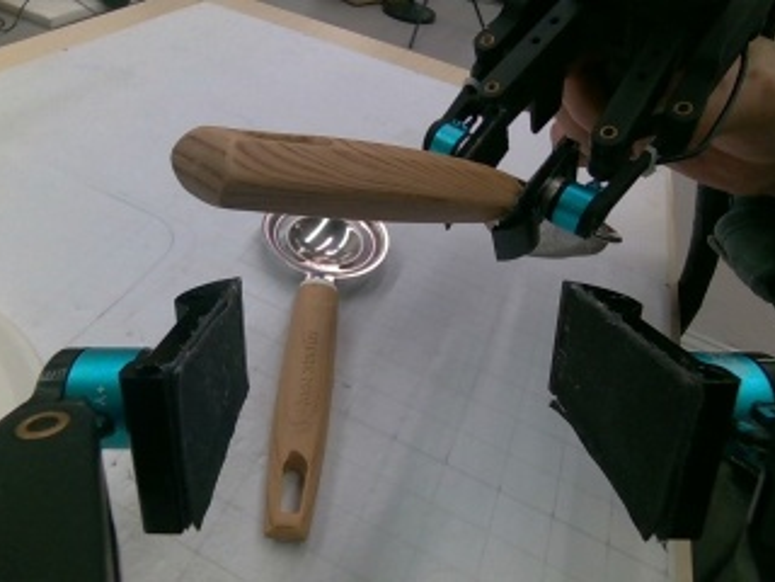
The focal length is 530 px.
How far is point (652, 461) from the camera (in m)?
0.073
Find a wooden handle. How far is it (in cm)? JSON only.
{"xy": [248, 170], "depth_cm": 9.0}
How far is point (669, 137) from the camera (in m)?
0.165
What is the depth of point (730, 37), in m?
0.165
